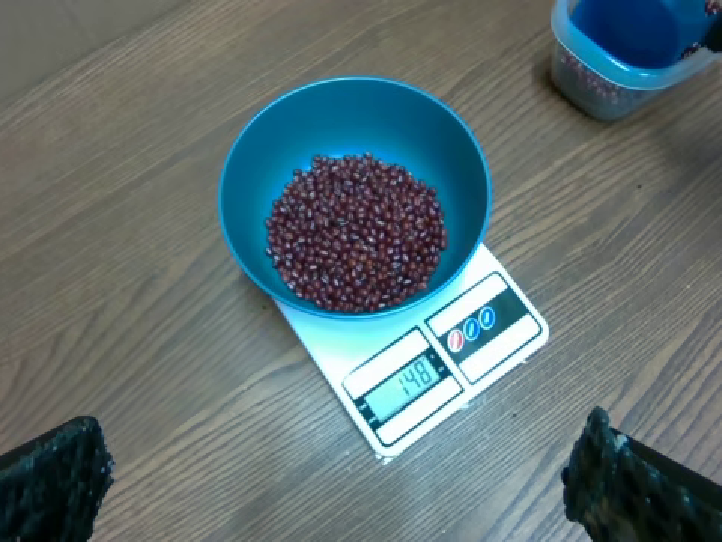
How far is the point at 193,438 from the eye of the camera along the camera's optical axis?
0.35 meters

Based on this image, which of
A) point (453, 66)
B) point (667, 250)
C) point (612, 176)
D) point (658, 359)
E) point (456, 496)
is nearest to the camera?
point (456, 496)

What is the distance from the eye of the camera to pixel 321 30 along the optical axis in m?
0.48

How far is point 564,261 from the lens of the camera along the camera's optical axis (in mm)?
389

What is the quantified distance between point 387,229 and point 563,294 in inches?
5.92

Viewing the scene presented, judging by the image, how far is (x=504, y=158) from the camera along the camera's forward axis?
0.42m

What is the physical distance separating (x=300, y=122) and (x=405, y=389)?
200 mm

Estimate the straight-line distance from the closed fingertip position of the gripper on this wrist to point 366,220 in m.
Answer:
0.26

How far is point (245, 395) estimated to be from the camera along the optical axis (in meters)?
0.36

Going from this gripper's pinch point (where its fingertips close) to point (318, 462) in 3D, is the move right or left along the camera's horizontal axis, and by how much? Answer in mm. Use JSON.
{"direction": "left", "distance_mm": 26}

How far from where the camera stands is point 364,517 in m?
0.33

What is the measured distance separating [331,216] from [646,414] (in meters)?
0.26

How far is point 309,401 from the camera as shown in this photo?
0.35m

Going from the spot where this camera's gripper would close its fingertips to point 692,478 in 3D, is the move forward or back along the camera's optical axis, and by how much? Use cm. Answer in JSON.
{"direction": "back", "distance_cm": 2.4}

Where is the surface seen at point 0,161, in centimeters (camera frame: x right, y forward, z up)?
(-33.4, 43.9, 10.1)

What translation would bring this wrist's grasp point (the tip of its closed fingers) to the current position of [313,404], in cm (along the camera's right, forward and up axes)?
(-3.1, 25.8, -6.3)

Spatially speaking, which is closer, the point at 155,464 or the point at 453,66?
the point at 155,464

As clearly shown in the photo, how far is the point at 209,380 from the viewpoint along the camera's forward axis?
36.1 centimetres

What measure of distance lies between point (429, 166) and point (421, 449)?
201mm

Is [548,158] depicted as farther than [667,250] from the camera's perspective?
Yes

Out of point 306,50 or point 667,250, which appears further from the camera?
point 306,50

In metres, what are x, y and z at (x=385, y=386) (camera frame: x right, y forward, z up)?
(0.017, 0.339, -0.080)

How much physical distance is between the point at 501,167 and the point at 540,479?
9.68 inches

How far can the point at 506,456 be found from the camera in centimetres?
33.8

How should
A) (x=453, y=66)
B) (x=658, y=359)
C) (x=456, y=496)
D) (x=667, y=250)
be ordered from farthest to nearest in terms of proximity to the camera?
(x=453, y=66)
(x=667, y=250)
(x=658, y=359)
(x=456, y=496)

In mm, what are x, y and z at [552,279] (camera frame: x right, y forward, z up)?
(149, 384, -7)

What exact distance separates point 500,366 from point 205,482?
0.22 metres
